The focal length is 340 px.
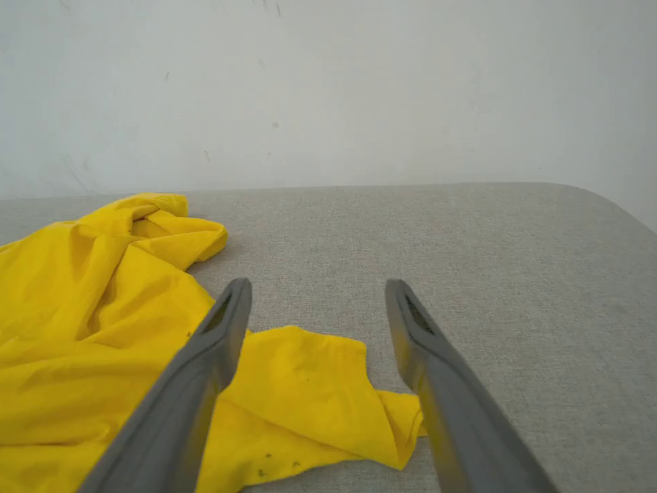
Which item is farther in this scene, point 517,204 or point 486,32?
point 486,32

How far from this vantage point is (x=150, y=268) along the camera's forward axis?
0.244 meters

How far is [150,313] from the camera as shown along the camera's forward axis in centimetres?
22.6

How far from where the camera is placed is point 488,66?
467 millimetres

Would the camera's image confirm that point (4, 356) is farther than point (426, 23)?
No

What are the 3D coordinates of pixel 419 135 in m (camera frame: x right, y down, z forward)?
(0.139, -0.172, 0.529)

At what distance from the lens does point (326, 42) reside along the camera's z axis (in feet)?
1.494

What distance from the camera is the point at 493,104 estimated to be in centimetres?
49.6

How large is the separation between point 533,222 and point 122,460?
0.385m

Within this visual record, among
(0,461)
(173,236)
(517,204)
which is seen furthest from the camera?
(517,204)

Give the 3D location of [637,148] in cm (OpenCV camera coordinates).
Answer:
(48.5, -15.4, 52.8)

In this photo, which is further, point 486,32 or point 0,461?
point 486,32

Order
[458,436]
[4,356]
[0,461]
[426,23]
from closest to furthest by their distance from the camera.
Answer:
[458,436] → [0,461] → [4,356] → [426,23]

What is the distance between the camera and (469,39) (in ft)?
1.467

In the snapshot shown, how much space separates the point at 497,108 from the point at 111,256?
525mm

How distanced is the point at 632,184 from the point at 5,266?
84.4 cm

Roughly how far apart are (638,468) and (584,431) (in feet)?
0.088

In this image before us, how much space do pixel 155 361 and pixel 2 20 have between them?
592 mm

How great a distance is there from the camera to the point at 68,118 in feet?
1.742

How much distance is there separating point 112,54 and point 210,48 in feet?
0.485

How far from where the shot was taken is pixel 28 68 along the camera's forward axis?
1.592ft

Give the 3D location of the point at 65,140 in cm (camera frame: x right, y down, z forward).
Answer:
(-44.9, -18.1, 55.4)

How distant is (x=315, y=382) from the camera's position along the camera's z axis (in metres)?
0.183
